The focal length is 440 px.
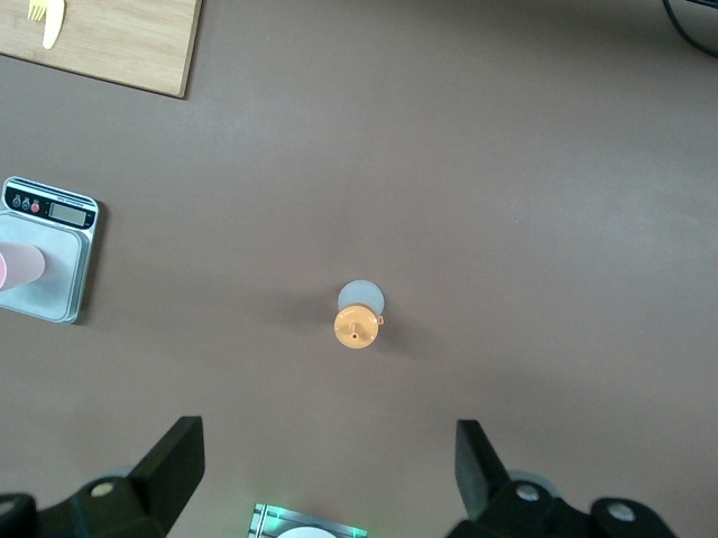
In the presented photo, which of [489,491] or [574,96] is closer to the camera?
[489,491]

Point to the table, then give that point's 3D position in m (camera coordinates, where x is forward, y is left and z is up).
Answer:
(329, 465), at (0.716, 0.055, -0.322)

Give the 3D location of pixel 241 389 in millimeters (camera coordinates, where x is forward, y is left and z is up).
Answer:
(703, 196, -192)

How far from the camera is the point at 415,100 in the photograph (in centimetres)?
63.8

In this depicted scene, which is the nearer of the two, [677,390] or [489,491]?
[489,491]

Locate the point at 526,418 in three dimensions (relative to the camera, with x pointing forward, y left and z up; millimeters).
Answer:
(694, -264, -237)

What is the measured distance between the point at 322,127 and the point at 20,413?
688 millimetres

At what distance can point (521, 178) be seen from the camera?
25.48 inches

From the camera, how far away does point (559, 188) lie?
64.7cm

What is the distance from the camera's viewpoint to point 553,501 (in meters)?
0.103

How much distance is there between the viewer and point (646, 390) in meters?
0.682

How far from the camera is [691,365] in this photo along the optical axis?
0.674m

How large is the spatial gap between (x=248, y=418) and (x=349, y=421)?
0.166 m

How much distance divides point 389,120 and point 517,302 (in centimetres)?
33.8

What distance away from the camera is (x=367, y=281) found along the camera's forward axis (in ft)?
2.204

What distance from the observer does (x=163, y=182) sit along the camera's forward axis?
2.181 feet

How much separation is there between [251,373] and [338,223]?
0.917 feet

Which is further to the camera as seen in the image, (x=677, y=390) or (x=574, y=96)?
(x=677, y=390)
